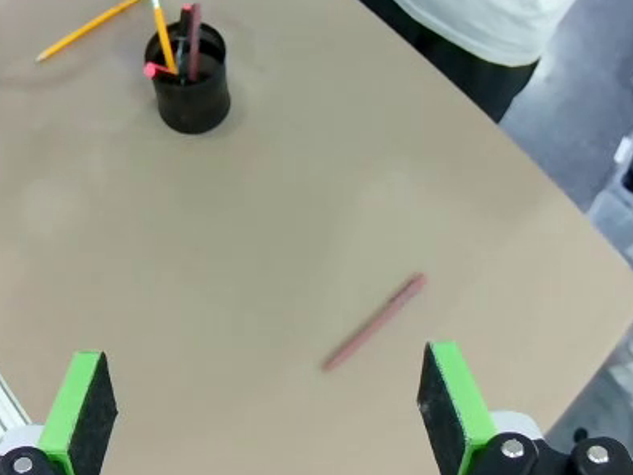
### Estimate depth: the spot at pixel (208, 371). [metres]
0.551

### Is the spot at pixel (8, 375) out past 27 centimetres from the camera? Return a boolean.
True

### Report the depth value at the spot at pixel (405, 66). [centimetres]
67.2

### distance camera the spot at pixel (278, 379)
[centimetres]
55.4

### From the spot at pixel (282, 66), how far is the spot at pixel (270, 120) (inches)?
2.9

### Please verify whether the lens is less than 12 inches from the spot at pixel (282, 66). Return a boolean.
False

